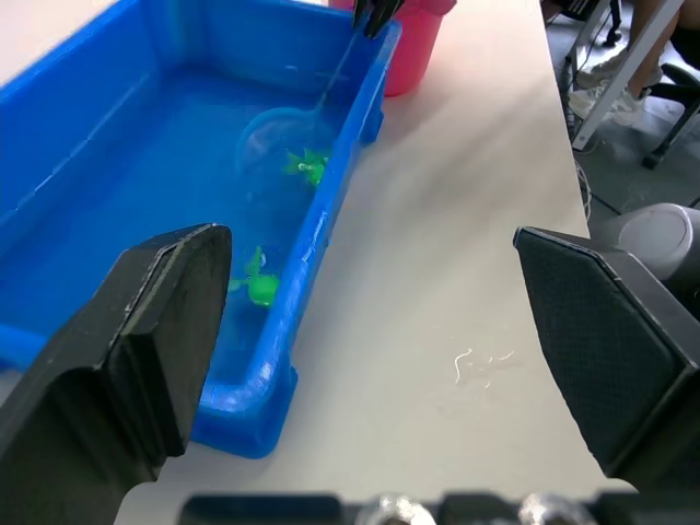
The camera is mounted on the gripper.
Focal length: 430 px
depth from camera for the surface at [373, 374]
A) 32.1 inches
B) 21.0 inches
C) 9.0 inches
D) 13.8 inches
C
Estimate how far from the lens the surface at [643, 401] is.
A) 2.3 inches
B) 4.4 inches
A
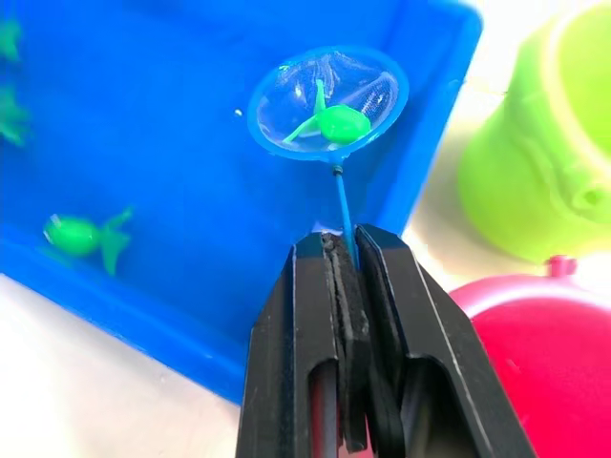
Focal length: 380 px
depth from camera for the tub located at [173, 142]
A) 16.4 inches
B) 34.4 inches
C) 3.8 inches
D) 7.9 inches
D
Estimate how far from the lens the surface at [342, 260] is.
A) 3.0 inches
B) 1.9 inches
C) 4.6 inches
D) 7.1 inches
A
